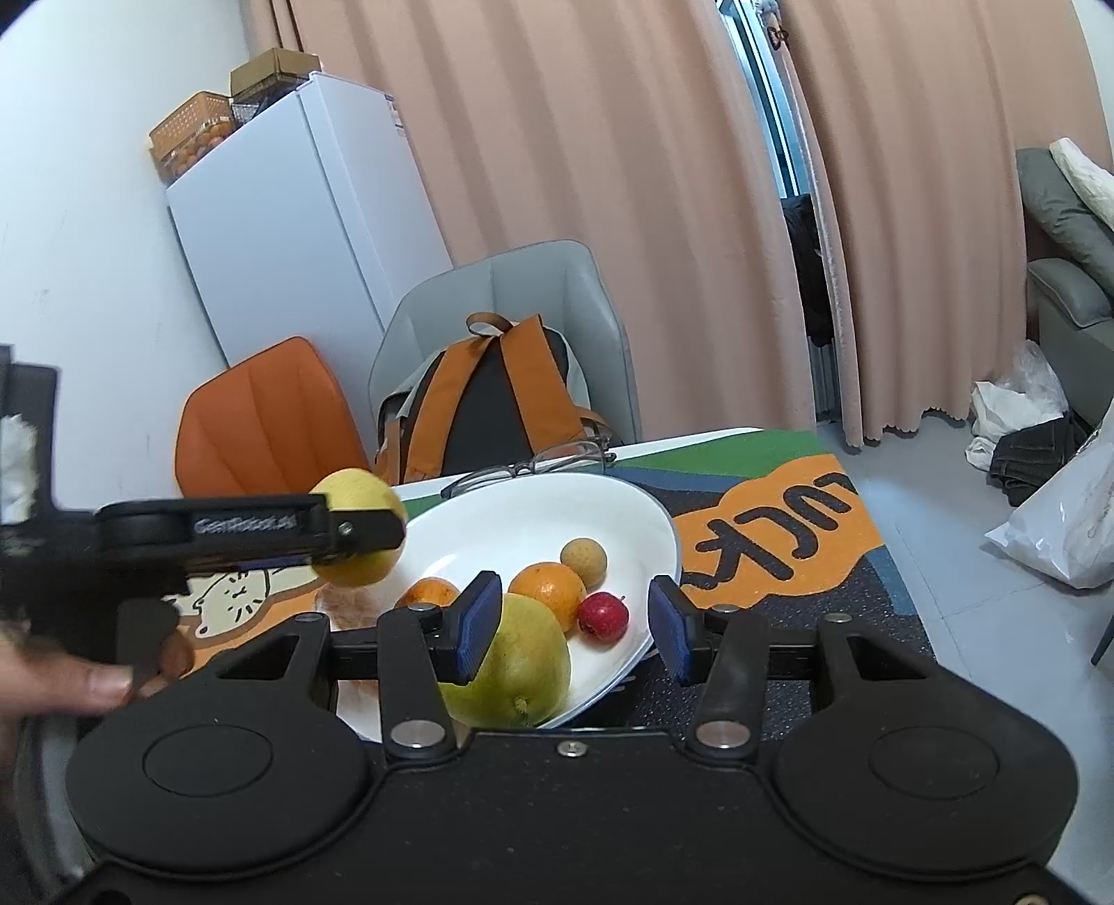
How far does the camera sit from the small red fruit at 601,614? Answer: Around 233mm.
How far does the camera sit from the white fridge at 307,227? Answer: Around 947mm.
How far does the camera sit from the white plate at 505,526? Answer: Around 334mm.
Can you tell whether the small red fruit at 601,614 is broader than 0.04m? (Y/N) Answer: N.
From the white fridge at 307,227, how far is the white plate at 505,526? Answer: Around 982mm.
